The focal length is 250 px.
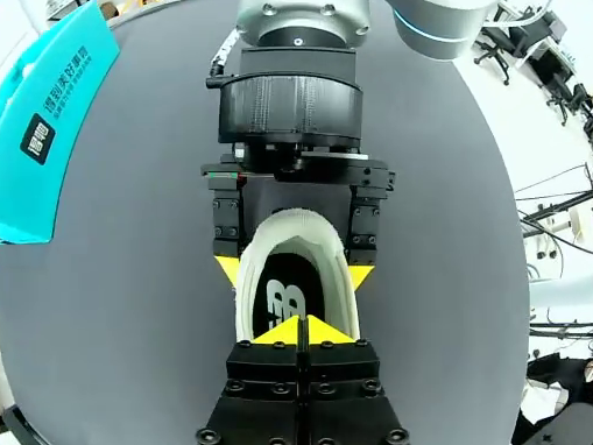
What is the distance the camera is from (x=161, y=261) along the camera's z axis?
0.22 metres

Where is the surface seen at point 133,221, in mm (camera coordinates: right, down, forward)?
(-183, -1, 232)

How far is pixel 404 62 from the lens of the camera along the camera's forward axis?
1.070ft

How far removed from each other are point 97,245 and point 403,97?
1.478ft

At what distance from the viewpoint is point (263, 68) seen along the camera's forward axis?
119 millimetres

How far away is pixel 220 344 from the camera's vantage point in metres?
0.21

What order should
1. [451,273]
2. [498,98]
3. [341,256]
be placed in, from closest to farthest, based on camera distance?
[341,256] < [451,273] < [498,98]

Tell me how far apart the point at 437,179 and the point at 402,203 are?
0.07 metres

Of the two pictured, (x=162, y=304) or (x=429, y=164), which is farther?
(x=429, y=164)

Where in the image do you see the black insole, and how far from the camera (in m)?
[289,297], 0.175 m

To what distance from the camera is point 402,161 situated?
26.9cm

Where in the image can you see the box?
[33,135]

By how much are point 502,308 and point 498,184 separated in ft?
0.59

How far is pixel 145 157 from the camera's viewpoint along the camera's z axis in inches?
9.96

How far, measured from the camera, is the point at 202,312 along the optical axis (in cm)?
21.4

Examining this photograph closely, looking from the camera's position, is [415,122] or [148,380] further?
[415,122]

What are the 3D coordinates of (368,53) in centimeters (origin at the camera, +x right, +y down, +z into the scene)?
(11.6, -28.1, 32.4)

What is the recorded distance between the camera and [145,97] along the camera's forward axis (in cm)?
27.9

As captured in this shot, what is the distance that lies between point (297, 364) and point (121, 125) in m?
0.36
